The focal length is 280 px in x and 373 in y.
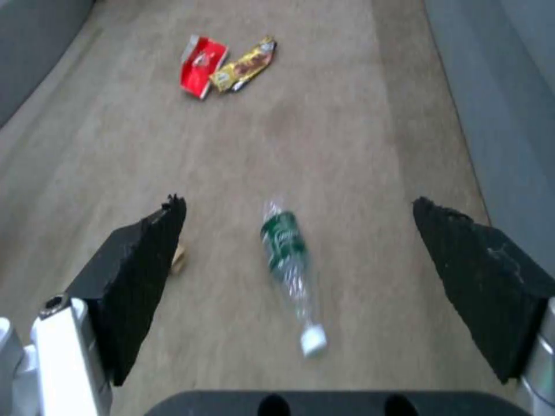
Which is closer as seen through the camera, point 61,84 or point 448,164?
point 448,164

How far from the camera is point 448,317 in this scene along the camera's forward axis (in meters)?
0.36

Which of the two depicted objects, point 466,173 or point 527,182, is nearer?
point 527,182

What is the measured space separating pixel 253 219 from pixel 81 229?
1.219 feet

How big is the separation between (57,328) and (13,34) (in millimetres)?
1194

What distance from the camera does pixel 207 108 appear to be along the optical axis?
0.68m

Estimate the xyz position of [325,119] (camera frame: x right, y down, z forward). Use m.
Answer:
(0.097, -0.137, 0.574)

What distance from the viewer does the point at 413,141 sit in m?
0.50

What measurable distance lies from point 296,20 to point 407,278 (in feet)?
2.06

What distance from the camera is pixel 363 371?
0.35 meters

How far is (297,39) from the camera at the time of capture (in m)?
0.74

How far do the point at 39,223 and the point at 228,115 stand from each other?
1.481 feet

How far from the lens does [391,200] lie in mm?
455

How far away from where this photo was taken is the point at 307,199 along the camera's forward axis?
49.1 centimetres

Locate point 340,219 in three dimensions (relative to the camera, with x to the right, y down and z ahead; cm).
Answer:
(10.2, 1.3, 45.9)

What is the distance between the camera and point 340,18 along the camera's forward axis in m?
0.75

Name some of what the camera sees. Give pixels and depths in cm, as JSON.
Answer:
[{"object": "red wrapper", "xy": [200, 65], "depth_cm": 71.6}, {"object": "green label", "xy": [285, 236], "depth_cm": 39.0}, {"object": "gold wrapper", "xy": [245, 65], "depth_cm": 71.2}]

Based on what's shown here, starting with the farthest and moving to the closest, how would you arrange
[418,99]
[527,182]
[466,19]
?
[418,99] → [466,19] → [527,182]
